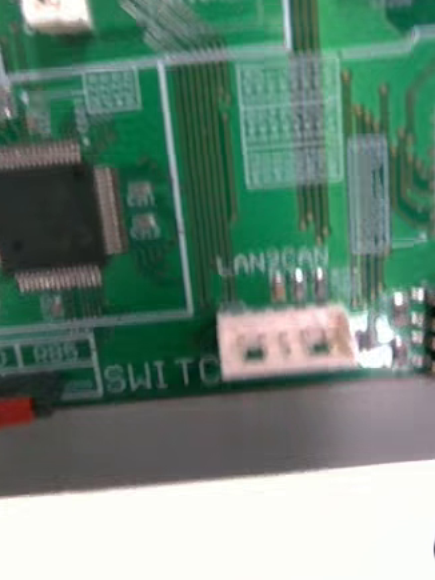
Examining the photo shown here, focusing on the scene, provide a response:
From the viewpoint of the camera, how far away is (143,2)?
1.60 inches

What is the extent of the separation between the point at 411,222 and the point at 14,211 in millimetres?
36

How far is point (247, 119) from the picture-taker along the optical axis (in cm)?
4.4

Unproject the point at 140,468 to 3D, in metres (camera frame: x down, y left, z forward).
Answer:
(0.019, 0.008, 0.057)

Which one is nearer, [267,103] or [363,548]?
[267,103]

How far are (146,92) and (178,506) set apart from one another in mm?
220

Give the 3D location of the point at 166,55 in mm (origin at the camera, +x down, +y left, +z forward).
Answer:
(-20, 4, 42)

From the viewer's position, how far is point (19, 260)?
0.157ft

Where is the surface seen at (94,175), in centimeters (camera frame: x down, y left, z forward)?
(-1.0, 1.1, 4.6)

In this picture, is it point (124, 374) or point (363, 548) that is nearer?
point (124, 374)

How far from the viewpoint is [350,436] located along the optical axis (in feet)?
0.18

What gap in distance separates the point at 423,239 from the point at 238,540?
22.3 centimetres

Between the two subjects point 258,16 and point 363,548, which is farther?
point 363,548

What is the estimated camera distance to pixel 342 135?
0.04 m

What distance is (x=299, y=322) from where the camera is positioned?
50 millimetres

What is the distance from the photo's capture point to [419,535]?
235mm

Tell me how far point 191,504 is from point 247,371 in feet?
0.67

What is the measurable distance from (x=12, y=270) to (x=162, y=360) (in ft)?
0.06

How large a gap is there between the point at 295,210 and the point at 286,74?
0.01 meters

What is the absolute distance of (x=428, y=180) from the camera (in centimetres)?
4.6

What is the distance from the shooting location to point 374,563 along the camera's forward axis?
0.779 ft
